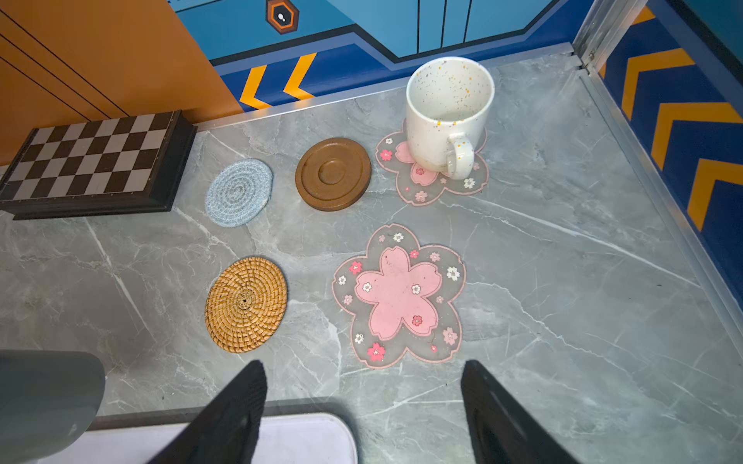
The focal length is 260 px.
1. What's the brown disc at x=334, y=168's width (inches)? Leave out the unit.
4.3
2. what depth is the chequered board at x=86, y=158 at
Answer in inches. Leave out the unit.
16.7
